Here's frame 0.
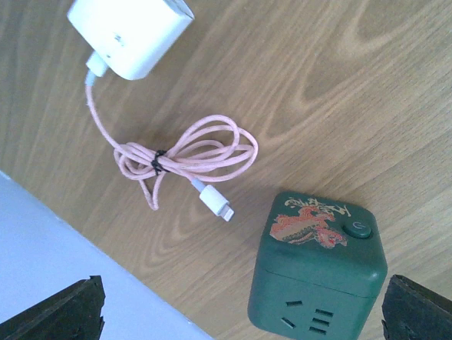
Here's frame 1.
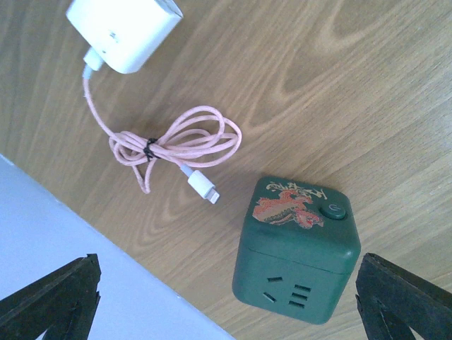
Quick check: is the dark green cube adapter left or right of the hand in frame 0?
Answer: right
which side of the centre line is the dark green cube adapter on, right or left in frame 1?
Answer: right
